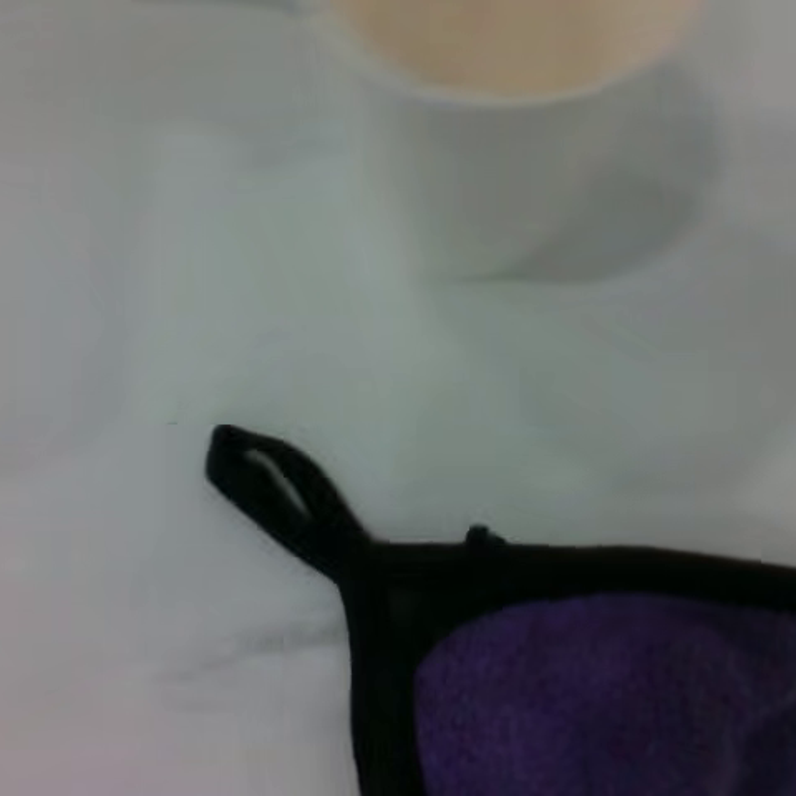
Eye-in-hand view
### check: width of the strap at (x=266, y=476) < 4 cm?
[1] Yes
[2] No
[1]

